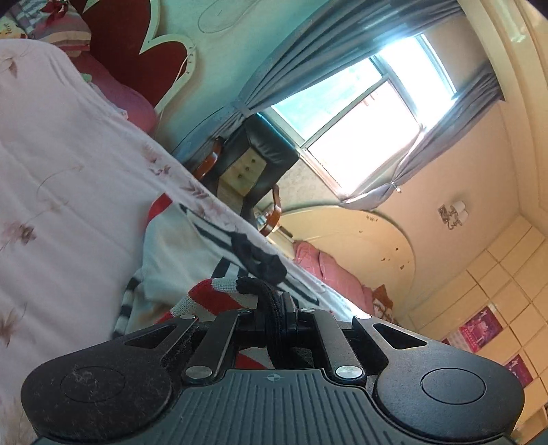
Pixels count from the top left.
Input: Identify whichever of the surface at (x=479, y=129) and the pink floral sheet at pixel (x=61, y=191) lies farther from the camera.
Output: surface at (x=479, y=129)
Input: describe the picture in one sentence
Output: A tilted view of a bedroom with a black gripper in front of a bed, where a white, red and black cloth lies on a pale patterned sheet, with a chair and a bright curtained window beyond.
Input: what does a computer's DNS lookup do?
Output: It translates a domain name into an IP address.
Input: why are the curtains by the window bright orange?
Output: They're not, they're grey.
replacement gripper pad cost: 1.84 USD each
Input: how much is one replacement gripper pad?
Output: One replacement gripper pad costs 1.84 USD.
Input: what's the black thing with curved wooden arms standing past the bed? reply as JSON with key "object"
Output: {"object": "chair"}
